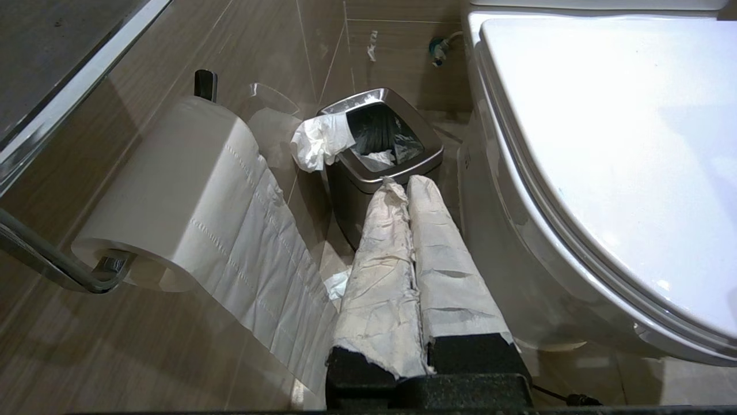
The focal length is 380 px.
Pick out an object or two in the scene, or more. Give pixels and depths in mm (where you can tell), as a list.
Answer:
- toilet bowl (519, 253)
- steel bin (382, 147): 831 mm

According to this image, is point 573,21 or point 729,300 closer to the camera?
point 729,300

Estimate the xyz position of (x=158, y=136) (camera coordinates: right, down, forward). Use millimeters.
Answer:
(-120, -42, 213)

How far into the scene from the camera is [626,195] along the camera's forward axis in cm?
37.7

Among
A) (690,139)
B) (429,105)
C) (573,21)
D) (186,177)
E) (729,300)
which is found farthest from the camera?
(429,105)

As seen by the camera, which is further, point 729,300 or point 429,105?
point 429,105

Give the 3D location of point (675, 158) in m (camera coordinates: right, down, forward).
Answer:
(0.338, -0.058, 0.404)

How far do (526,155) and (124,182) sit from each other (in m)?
0.397

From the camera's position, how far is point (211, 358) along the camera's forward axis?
402 mm

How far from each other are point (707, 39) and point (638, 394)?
0.601 meters

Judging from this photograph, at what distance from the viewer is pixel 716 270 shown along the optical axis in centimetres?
32.5

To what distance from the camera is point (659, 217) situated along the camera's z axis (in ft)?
1.180

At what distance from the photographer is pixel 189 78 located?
32.5cm

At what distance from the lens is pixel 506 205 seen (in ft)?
1.540

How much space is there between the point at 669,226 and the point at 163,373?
1.589ft

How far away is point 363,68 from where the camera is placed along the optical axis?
1.092 metres

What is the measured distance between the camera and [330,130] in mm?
654

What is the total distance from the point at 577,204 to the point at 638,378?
0.541 meters
